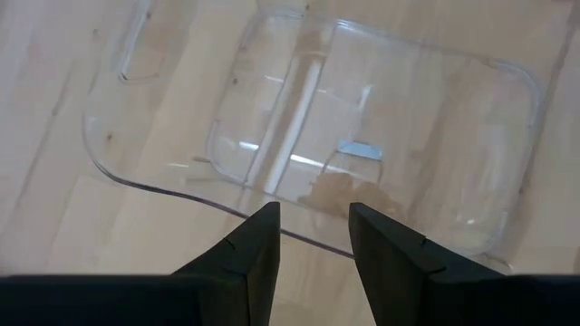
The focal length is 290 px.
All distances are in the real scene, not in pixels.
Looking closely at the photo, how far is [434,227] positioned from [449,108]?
3.59 inches

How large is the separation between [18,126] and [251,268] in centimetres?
31.3

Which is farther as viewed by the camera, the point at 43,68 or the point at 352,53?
the point at 43,68

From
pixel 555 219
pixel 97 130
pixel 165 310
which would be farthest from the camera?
pixel 97 130

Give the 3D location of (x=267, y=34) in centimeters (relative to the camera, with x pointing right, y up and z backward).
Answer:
(-2.0, 10.9, -24.3)

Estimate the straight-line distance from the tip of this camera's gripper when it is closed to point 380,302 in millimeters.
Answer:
35

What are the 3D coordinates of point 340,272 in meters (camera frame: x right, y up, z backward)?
(0.036, -0.080, -0.221)

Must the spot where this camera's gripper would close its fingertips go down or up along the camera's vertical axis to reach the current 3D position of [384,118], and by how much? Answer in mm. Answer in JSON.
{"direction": "up", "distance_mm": 56}

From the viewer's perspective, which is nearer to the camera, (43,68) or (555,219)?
(555,219)

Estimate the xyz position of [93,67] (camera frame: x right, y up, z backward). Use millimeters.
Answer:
(-176, 87, -257)

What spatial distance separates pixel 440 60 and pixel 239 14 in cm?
16.7

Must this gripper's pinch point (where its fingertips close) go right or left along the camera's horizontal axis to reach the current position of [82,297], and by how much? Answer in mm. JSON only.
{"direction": "left", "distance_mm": 35}

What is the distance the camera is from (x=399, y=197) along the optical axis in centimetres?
22.1

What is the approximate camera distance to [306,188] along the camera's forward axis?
0.229 metres

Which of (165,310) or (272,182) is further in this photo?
(272,182)

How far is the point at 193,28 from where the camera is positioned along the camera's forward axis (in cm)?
25.0

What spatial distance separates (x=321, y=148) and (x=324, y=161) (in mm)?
11

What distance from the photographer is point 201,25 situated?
250mm

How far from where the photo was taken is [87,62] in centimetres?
25.7

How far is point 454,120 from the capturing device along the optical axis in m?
0.221

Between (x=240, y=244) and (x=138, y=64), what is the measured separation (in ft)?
0.798

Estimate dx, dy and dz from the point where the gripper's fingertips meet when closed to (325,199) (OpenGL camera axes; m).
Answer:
(0.016, -0.007, -0.117)

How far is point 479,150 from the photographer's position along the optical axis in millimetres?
217

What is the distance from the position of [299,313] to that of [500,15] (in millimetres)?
276

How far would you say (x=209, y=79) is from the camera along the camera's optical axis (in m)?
0.245

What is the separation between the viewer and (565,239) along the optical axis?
20.6cm

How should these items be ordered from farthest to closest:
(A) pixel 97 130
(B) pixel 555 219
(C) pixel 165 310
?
(A) pixel 97 130, (B) pixel 555 219, (C) pixel 165 310
